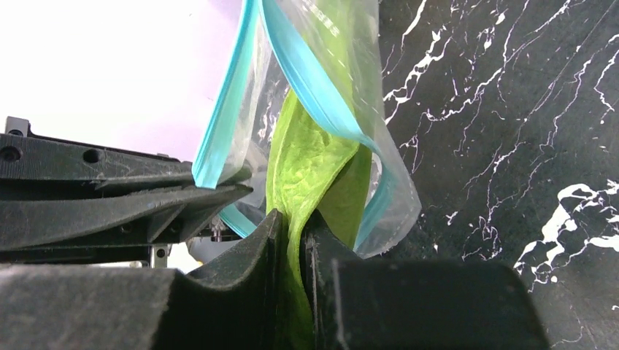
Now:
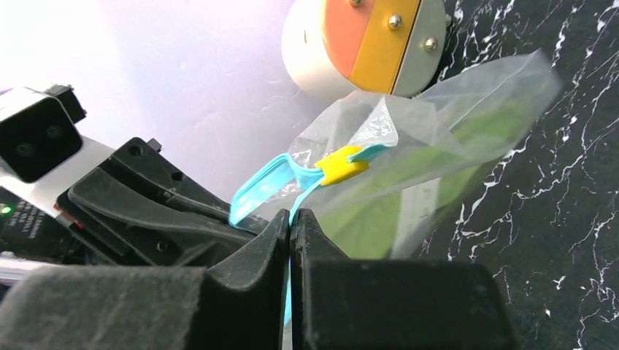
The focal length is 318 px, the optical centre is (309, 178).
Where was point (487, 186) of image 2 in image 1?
[398, 102]
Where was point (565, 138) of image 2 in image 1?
[487, 45]
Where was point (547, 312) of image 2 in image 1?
[435, 247]
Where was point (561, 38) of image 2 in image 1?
out of view
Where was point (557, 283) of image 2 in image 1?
[449, 218]
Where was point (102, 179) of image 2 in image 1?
moved
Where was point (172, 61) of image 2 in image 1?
out of view
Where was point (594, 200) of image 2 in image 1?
[501, 127]
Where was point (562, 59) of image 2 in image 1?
out of view
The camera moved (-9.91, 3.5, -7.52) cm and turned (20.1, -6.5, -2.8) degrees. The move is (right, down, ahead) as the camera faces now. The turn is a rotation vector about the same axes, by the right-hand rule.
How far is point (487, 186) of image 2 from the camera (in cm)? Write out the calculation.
Match in image 1: (398, 102)
Lens distortion: small
With the camera's turn undone = (398, 102) rotated by (-20.1, 6.5, 2.8) degrees = (437, 220)
Disparity in x = 437 - 487 = -50 px
Pixels from centre = 437 - 309 = 128 px
Depth = (focal length × move right - pixels from centre × move ahead) / disparity = (318 × (-9.91) - 128 × (-7.52)) / (-50) = (-3151.38 - (-962.56)) / (-50) = -2188.82 / (-50) = 43.8 cm
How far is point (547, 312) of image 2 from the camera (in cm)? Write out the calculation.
Match in image 1: (435, 247)
Lens distortion: small
With the camera's turn undone = (435, 247) rotated by (-20.1, 6.5, 2.8) degrees = (497, 397)
Disparity in y = 397 - 312 = 85 px
Pixels from centre = 397 - 178 = 219 px
Depth = (focal length × move down - pixels from centre × move ahead) / disparity = (318 × 3.5 - 219 × (-7.52)) / 85 = (1113 - (-1646.88)) / 85 = 2759.88 / 85 = 32.5 cm
